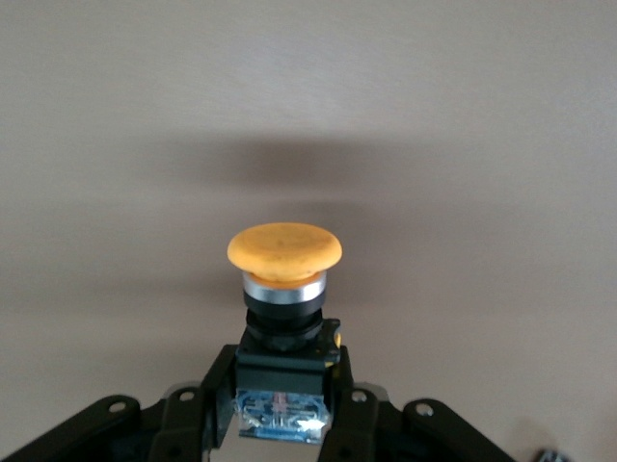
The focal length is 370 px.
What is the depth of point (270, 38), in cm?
22.5
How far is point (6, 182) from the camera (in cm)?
24.3
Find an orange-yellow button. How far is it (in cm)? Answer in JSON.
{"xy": [280, 252], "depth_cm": 12.9}
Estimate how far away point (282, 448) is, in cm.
31.1
